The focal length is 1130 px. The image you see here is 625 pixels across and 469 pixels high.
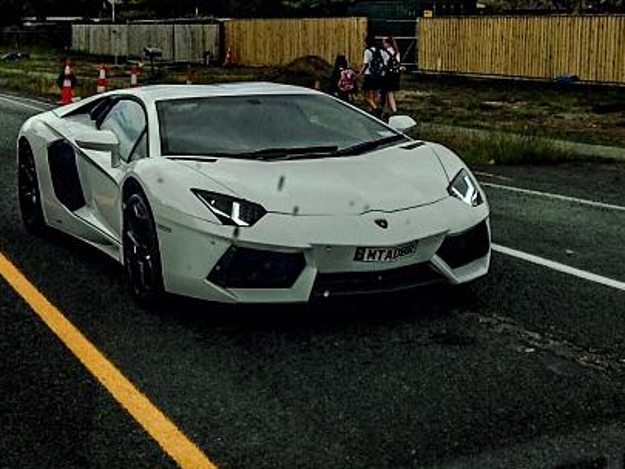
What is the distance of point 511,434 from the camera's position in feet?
14.9

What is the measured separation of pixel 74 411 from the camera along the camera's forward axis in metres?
4.82

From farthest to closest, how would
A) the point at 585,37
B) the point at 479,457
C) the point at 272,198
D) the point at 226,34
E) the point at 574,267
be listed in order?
the point at 226,34, the point at 585,37, the point at 574,267, the point at 272,198, the point at 479,457

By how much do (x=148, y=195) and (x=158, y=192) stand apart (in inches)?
3.8

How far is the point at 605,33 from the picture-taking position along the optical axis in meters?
29.7

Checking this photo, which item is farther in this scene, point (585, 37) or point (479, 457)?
point (585, 37)

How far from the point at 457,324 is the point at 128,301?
195 cm

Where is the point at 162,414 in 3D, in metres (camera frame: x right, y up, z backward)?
(-0.64, -0.76, -4.79)

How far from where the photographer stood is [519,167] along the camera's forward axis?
14.6 meters

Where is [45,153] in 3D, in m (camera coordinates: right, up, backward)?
(-1.97, 0.60, -8.23)

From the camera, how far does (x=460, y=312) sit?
6463mm

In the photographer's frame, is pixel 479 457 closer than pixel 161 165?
Yes

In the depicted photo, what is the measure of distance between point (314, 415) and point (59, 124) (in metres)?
4.21

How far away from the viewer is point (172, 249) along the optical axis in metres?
6.02

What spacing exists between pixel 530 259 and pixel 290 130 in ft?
6.95

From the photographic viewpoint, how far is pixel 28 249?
8232mm

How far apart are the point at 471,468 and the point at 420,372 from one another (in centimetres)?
121

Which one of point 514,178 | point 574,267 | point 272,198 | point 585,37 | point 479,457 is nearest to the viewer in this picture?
point 479,457

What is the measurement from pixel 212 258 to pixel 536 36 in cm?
2772

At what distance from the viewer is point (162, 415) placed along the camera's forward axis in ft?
15.7

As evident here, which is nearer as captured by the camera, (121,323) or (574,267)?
(121,323)

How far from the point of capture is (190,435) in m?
4.54

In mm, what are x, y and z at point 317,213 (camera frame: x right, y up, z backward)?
(23, 107, -5774)
